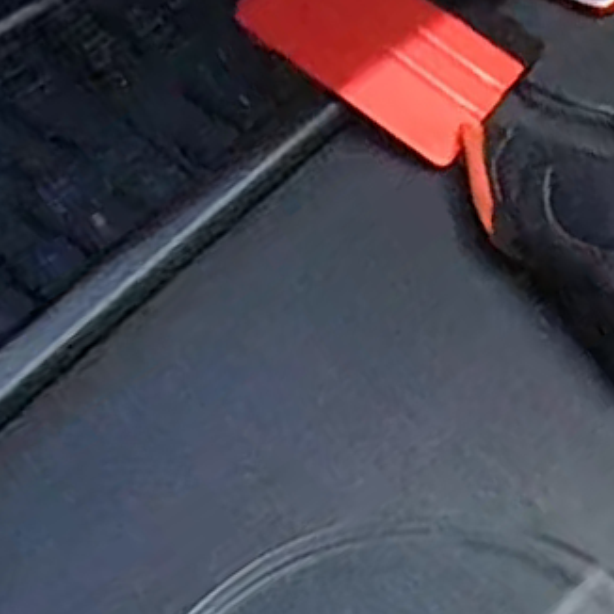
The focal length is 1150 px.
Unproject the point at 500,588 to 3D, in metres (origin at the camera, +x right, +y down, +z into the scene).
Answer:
(0.058, 0.085, 0.341)

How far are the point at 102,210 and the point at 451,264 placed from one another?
4.94 inches

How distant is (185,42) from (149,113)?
34 millimetres

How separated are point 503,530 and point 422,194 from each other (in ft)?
0.453

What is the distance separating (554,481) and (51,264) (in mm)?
188

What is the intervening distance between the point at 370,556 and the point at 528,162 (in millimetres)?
150

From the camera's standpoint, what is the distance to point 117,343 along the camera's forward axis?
1.335 feet

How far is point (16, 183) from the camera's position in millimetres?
419

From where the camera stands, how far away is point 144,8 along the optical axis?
1.489 ft

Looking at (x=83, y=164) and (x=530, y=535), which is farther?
(x=83, y=164)

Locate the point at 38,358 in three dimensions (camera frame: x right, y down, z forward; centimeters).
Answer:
(-9.0, 1.8, 40.0)

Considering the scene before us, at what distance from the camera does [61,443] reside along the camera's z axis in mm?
390

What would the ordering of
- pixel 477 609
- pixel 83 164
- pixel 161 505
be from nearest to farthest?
pixel 477 609 → pixel 161 505 → pixel 83 164

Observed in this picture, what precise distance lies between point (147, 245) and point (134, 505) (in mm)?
95

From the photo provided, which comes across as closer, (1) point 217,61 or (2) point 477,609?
(2) point 477,609

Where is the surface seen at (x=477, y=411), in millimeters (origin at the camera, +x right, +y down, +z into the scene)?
(57, 35, 382)

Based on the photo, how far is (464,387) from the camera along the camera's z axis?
389mm

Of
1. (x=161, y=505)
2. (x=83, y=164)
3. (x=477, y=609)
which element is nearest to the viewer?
(x=477, y=609)

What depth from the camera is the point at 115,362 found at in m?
0.404

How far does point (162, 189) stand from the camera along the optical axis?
42.8 cm

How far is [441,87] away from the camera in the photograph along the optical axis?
1.438 feet

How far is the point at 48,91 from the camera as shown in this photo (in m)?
0.436

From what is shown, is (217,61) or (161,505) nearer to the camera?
(161,505)
